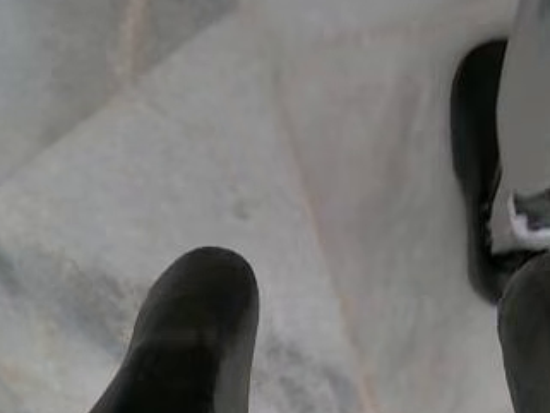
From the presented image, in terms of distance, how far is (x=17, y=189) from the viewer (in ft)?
2.004

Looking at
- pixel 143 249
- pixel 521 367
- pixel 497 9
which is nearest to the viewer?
pixel 521 367

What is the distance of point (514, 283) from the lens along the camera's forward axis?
3.89 inches

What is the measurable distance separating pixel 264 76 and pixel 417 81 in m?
0.120

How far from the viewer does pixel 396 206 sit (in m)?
0.556

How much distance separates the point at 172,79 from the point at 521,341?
20.29 inches

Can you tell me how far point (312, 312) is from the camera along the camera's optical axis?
0.573 meters

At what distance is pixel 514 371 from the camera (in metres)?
0.096

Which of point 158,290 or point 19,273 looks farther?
point 19,273

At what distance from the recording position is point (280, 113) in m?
0.568

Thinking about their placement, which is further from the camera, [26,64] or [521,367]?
[26,64]

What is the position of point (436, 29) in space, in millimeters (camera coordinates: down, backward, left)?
(-135, -543, -124)

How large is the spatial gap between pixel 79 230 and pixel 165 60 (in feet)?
0.519

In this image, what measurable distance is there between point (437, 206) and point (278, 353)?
0.179 meters

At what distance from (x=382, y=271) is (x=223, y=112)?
0.181 m

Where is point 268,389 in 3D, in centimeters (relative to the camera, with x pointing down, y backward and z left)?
(15.6, -58.2, 0.6)

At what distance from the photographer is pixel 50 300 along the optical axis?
24.09 inches

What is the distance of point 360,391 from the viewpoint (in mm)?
568

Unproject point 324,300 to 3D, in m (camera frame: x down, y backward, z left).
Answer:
(0.078, -0.571, -0.041)

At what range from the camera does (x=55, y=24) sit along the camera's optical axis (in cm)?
59.7

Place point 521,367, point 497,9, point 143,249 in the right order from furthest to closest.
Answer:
point 143,249, point 497,9, point 521,367

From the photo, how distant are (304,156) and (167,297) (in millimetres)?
482

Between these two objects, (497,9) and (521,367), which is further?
(497,9)
